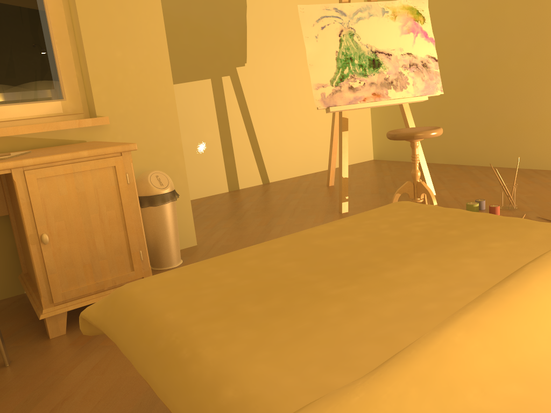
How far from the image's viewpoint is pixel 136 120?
105 inches

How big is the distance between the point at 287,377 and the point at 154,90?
2295 mm

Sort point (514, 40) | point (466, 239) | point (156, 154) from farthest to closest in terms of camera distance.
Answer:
point (514, 40), point (156, 154), point (466, 239)

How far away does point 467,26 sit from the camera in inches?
173

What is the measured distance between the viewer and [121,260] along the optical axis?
2028 millimetres

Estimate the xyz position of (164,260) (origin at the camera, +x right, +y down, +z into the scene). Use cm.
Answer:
(-60, 29, 258)

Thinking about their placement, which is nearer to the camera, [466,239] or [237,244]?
[466,239]

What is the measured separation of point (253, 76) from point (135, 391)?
12.1 ft

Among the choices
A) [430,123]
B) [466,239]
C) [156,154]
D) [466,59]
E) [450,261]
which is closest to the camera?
[450,261]

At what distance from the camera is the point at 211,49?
4372 mm

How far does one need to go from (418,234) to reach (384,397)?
0.82 meters

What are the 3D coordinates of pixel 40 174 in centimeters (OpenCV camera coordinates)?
(-89, -12, 180)

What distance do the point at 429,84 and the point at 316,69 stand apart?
904 millimetres

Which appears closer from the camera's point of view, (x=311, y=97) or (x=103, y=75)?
(x=103, y=75)

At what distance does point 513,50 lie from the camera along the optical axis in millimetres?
4097

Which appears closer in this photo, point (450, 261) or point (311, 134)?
point (450, 261)

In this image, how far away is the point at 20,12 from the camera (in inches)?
95.5

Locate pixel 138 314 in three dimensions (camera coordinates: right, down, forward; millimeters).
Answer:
(-300, 237, 1046)

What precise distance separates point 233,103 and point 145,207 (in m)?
2.31

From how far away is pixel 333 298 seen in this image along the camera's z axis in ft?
3.24

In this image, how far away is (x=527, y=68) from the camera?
4.03 metres

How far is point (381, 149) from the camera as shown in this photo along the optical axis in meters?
5.59

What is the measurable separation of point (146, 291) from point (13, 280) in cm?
165
